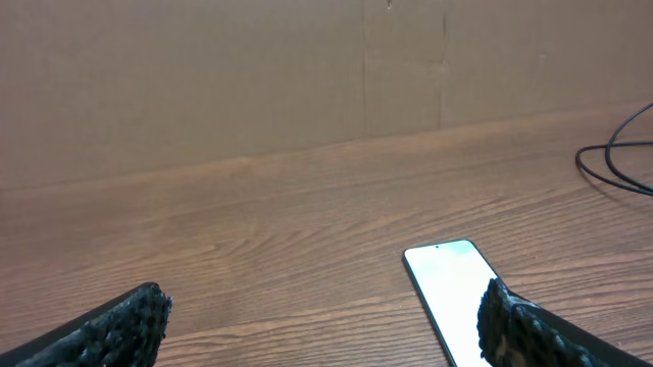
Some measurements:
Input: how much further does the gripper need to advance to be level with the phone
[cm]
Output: around 17.7 cm
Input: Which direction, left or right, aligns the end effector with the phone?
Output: right
